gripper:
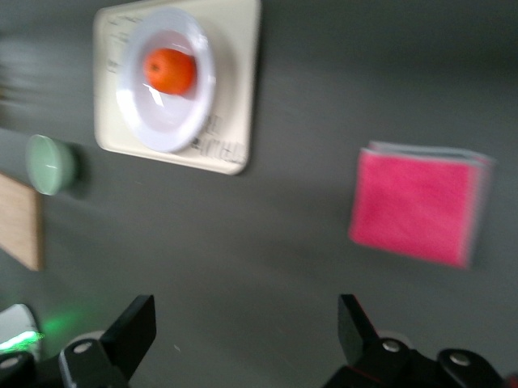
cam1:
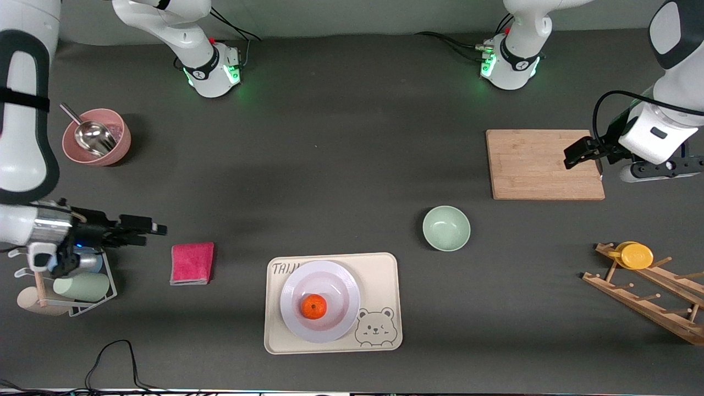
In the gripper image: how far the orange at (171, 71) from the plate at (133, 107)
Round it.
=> About 16 centimeters.
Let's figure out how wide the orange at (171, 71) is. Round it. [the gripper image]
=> About 8 centimeters.
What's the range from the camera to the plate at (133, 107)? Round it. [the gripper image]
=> About 59 centimeters.
